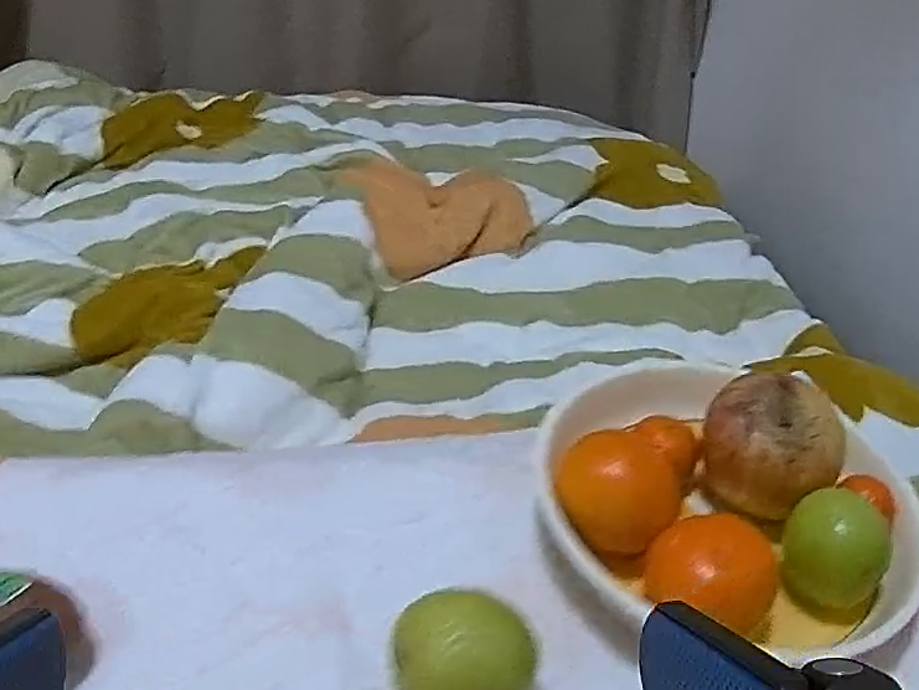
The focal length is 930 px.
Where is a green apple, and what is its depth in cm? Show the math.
Location: (461, 647)
Edges: (395, 669), (536, 651)
Size in pixels = sqrt((536 - 395)^2 + (669 - 651)^2) = 142 px
Physical size ≈ 5.1 cm
Distance from the camera = focal length * physical size / size in pixels = 930 * 5.1 / 142 = 33.4 cm
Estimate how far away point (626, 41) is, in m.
1.461
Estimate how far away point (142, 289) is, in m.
0.865
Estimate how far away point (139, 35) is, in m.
1.399
